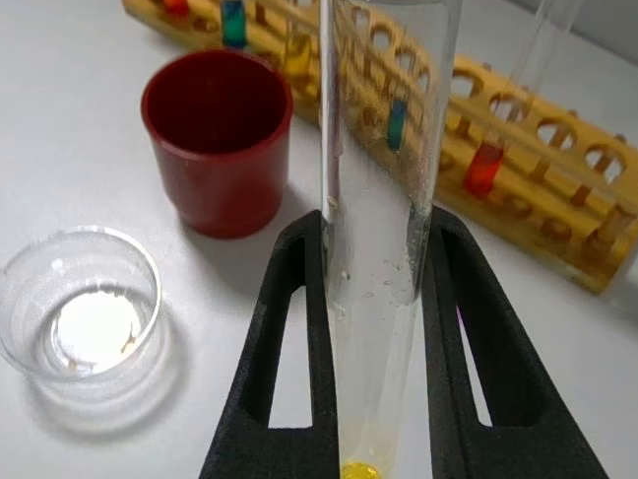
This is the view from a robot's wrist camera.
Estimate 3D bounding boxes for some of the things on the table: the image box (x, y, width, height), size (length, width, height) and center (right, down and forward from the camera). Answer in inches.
red cup: [141, 49, 152, 190], [3.2, 3.1, 3.5], [-2.3, -2.0, 15.2] in

